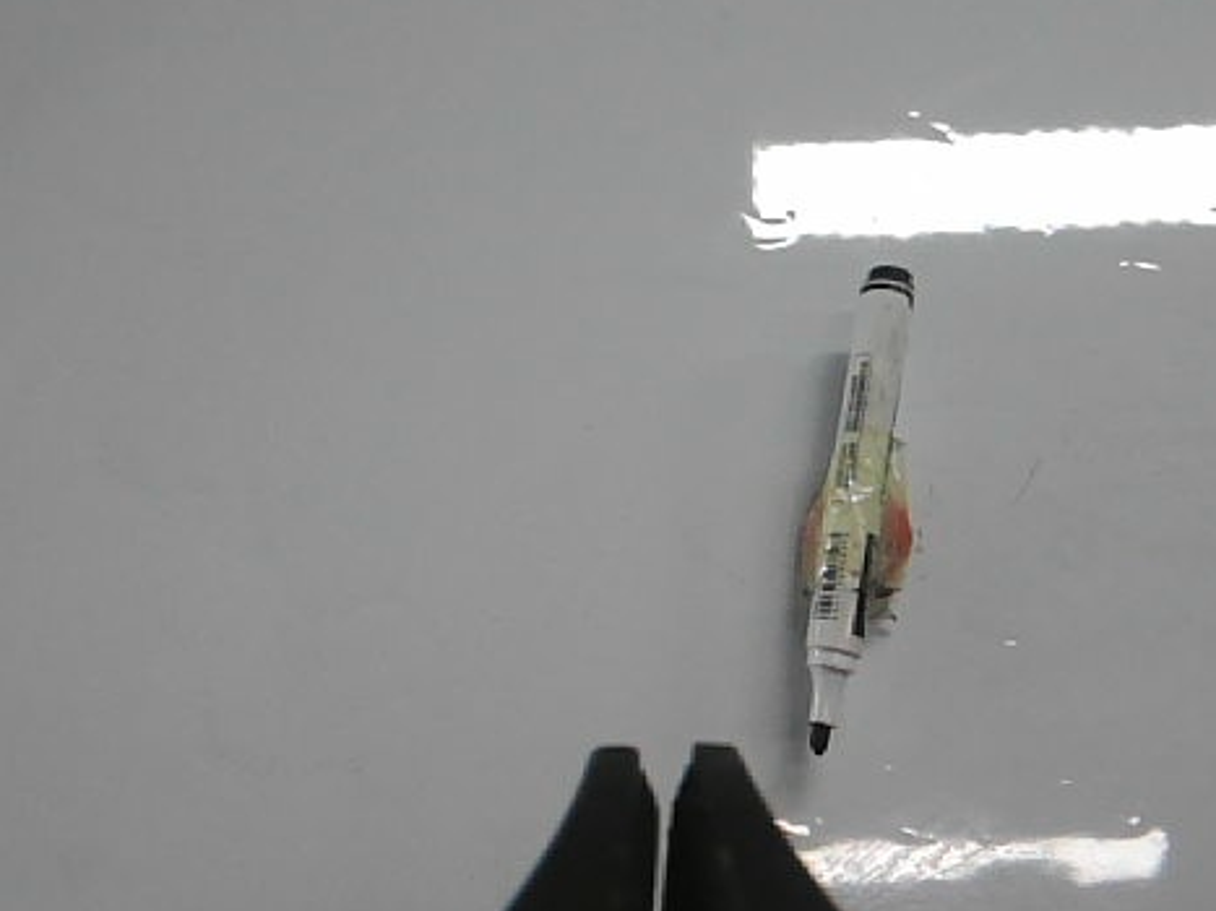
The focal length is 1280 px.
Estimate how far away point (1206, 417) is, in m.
0.377
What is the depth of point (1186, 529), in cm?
36.5
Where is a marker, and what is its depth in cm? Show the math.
Location: (855, 485)
Endpoints: (813, 750), (890, 267)
Span in pixels = √((890 - 813)² + (750 - 267)²) = 489 px
Real span ≈ 13.9 cm
Depth = focal length · real span / span in pixels = 1280 · 13.9 / 489 = 36.4 cm
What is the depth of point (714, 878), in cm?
8.9
